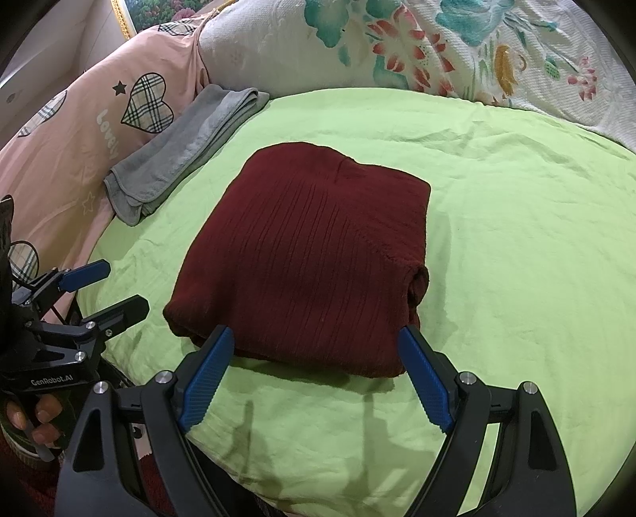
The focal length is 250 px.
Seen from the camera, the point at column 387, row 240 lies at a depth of 19 cm.
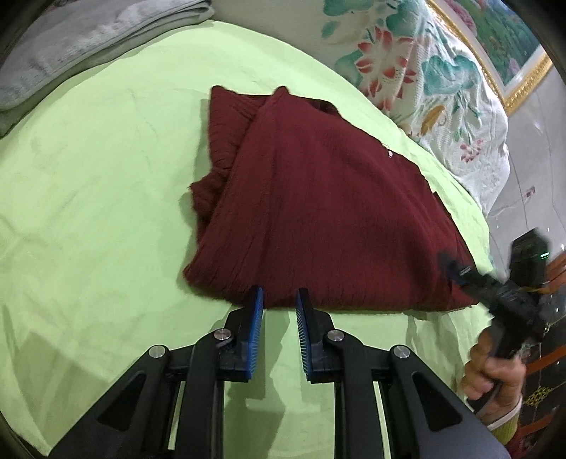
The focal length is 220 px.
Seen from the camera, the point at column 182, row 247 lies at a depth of 12 cm.
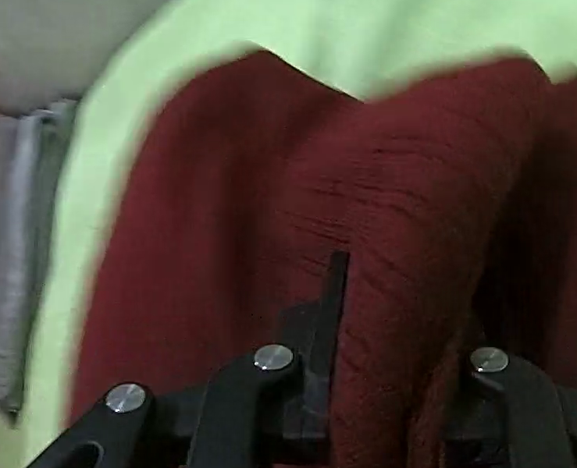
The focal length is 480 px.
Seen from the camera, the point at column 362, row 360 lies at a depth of 9 cm.
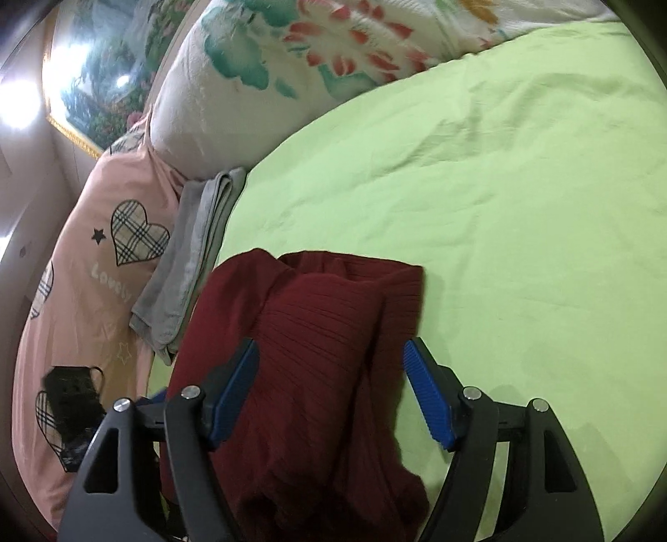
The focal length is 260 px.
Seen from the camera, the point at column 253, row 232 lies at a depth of 43 cm.
